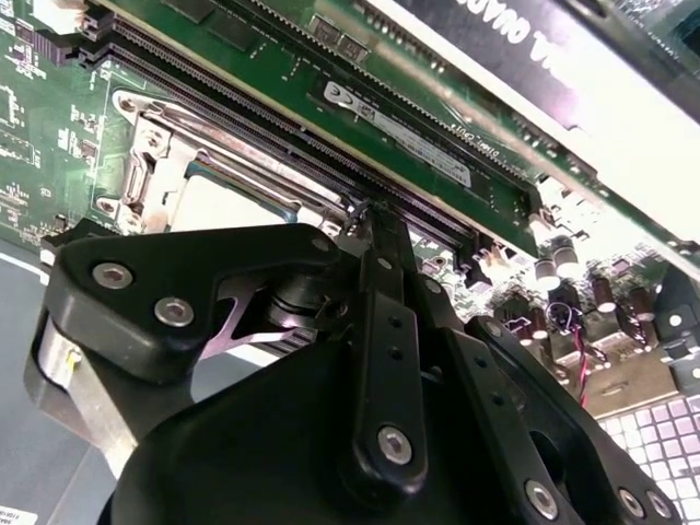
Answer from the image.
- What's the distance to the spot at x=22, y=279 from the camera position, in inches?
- Approximately 8.3in.
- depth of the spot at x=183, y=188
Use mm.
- Approximately 160mm.
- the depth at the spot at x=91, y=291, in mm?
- Approximately 71mm.
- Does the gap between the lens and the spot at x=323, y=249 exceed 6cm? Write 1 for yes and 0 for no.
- 1
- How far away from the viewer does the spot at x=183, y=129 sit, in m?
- Approximately 0.144m.
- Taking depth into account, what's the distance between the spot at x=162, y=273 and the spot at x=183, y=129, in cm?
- Approximately 8.1cm.
